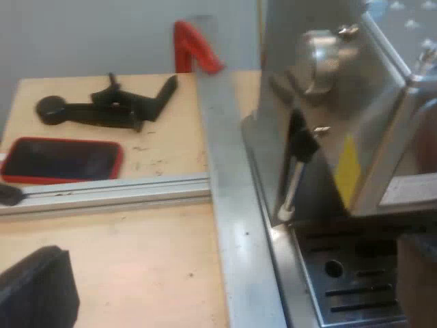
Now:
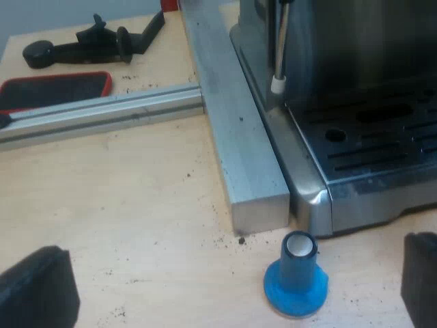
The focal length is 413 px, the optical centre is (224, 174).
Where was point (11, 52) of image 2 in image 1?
[23, 100]
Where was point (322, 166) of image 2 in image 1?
[319, 305]
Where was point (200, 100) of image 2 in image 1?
[208, 193]
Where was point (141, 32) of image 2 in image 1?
[154, 96]
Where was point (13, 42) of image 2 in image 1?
[24, 87]
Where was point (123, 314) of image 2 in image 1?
out of view
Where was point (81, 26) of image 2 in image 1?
[95, 78]
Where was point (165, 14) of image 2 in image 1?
[179, 75]
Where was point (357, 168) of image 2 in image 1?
[351, 312]
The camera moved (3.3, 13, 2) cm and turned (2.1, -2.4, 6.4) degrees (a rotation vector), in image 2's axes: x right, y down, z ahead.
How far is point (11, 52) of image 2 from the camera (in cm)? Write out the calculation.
Match in image 1: (23, 100)
Lens distortion: small
With the camera's turn undone = (23, 100) rotated by (-2.1, 2.4, -6.4) degrees = (39, 138)
Shift in y = 138 − 52 = 86 px
Pixels from centre = 138 − 174 = -36 px
Depth = (focal length × move down − pixels from centre × move ahead) / shift = (413 × 13 − (-36) × 2) / 86 = (5369 − (-72)) / 86 = 5441 / 86 = 63.3 cm
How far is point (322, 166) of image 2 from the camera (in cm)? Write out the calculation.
Match in image 1: (319, 305)
Lens distortion: small
With the camera's turn undone = (319, 305) rotated by (-2.1, 2.4, -6.4) degrees = (354, 311)
Shift in y = 311 − 166 = 145 px
Pixels from centre = 311 − 174 = 137 px
Depth = (focal length × move down − pixels from centre × move ahead) / shift = (413 × 13 − 137 × 2) / 145 = (5369 − 274) / 145 = 5095 / 145 = 35.1 cm
